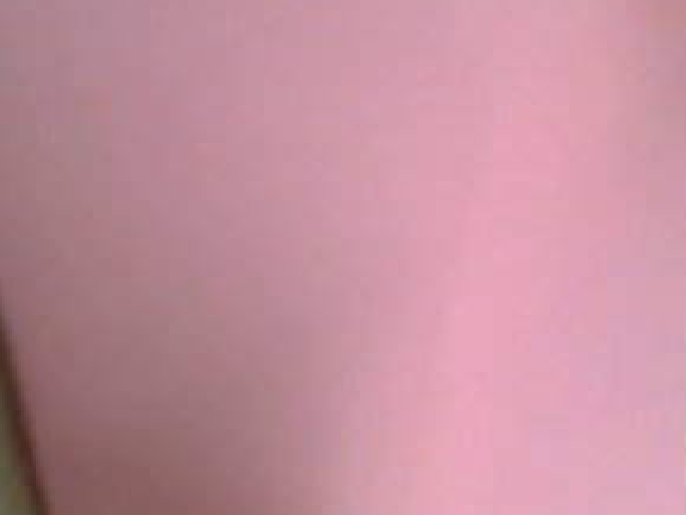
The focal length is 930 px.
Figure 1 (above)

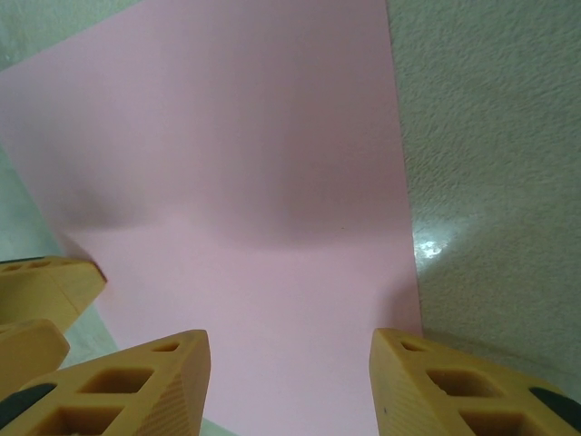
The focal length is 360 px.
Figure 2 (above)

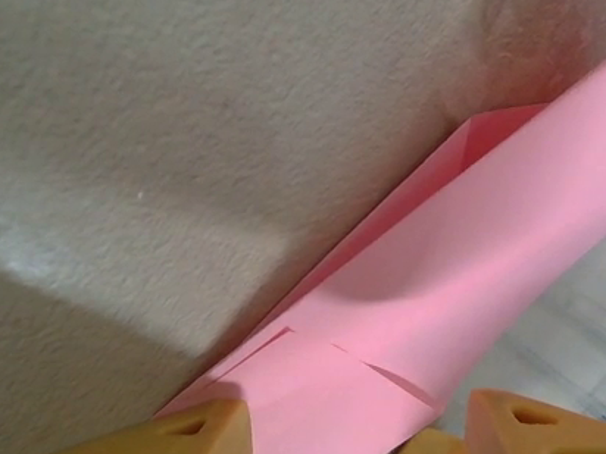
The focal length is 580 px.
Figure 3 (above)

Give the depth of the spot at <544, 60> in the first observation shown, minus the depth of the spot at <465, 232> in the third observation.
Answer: -0.9 inches
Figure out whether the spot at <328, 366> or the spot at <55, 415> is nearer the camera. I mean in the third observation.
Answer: The spot at <55, 415>
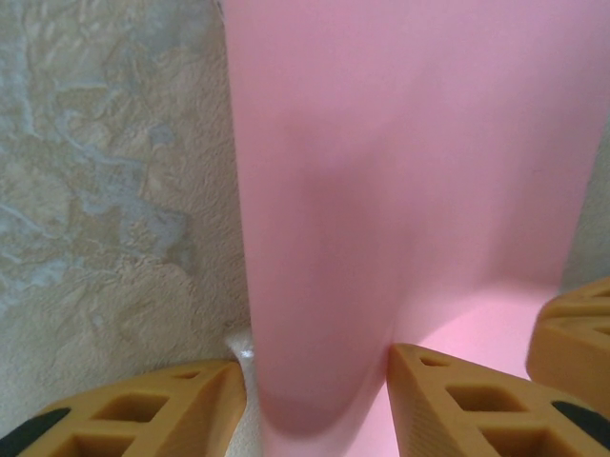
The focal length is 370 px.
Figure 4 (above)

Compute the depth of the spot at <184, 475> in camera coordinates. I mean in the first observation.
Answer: Approximately 2.6 inches
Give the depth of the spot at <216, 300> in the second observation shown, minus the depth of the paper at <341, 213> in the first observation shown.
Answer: 2.7 inches
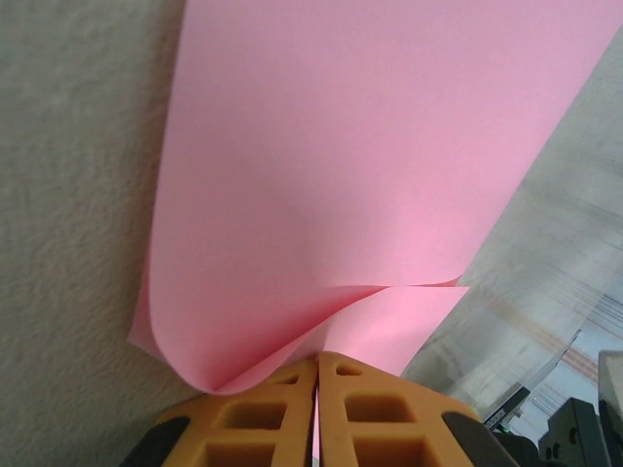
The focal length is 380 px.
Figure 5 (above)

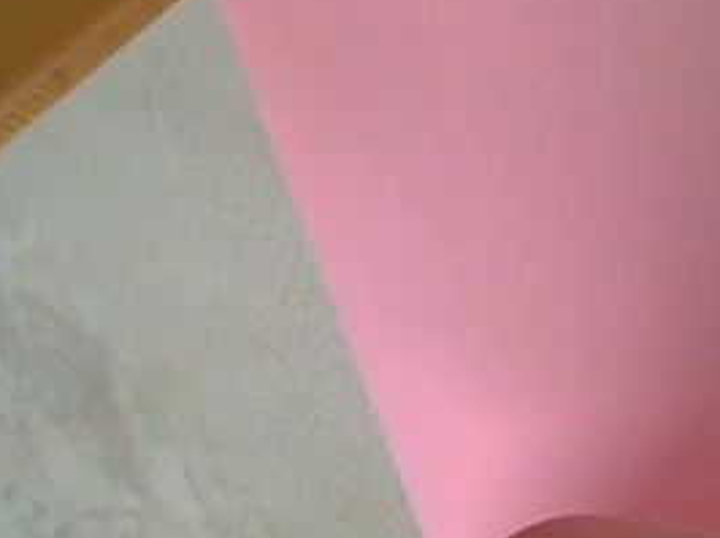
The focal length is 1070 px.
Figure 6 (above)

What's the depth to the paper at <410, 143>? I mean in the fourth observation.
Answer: Approximately 2.9 inches
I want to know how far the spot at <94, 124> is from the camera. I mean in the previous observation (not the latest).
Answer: Approximately 1.5 inches
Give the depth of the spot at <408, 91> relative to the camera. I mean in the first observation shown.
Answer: Approximately 2.9 inches
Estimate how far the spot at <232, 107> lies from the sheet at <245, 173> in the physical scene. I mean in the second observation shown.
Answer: Approximately 0.7 inches
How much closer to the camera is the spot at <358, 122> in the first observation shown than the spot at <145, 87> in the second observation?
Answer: 1.3 inches
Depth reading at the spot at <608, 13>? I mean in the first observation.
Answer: Approximately 3.7 inches
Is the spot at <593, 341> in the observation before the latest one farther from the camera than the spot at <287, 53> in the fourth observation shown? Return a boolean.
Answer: True
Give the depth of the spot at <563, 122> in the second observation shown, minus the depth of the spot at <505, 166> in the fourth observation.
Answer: -1.0 inches
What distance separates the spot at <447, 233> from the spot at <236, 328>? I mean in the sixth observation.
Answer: Approximately 2.2 inches
